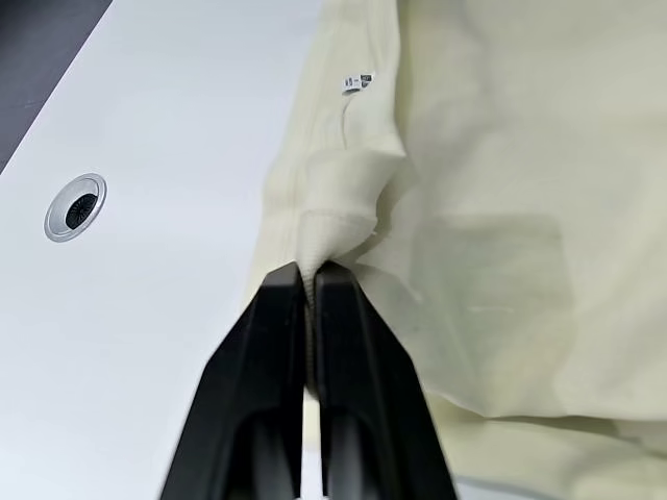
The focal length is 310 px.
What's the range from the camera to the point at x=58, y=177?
~30.0 cm
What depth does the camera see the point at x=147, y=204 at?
~24.3 cm
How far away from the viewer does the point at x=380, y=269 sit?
~11.4 cm
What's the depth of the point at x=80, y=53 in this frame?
~37.8 cm
